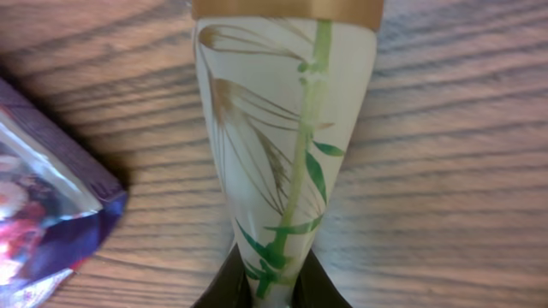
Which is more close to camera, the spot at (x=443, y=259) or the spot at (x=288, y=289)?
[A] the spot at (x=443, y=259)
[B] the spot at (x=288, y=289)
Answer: B
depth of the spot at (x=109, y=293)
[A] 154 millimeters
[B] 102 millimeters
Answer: A
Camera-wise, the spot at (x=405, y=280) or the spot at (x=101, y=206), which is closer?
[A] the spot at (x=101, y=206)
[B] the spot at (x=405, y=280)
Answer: A
